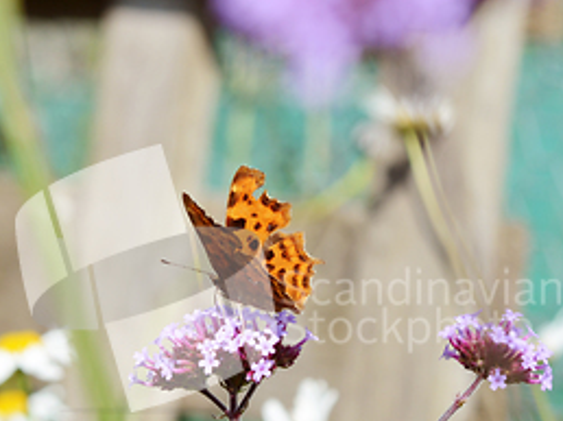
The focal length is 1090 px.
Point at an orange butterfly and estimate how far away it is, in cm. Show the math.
Pixel: (256, 247)
Opposite edges: (232, 179), (293, 310)
Size in the image = √((293 − 232)² + (310 − 179)²) = 145 px
Real size ≈ 3.5 cm
Distance from the camera = focal length × real size / size in the image = 1090 × 3.5 / 145 = 26.3 cm
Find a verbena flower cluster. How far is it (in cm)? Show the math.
Pixel: (219, 350)
Opposite edges: (134, 365), (308, 332)
Size in the image = √((308 − 134)² + (365 − 332)²) = 177 px
Real size ≈ 4.0 cm
Distance from the camera = focal length × real size / size in the image = 1090 × 4.0 / 177 = 24.6 cm
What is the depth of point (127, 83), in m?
0.687
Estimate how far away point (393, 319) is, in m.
0.618
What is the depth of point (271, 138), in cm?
104.1
